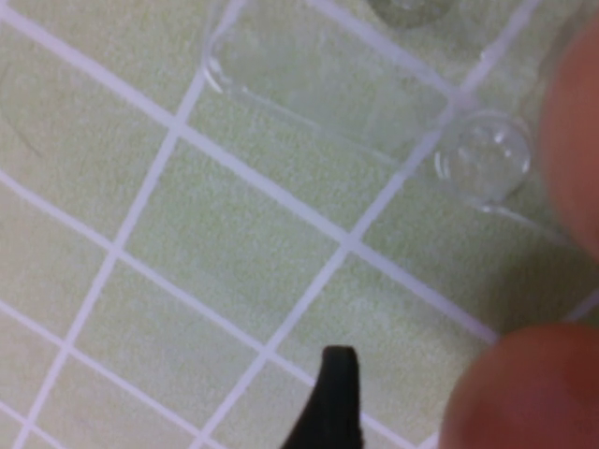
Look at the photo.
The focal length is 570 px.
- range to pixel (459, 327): 5.3 inches
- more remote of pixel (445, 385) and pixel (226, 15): Pixel (445, 385)
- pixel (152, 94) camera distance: 5.1 inches
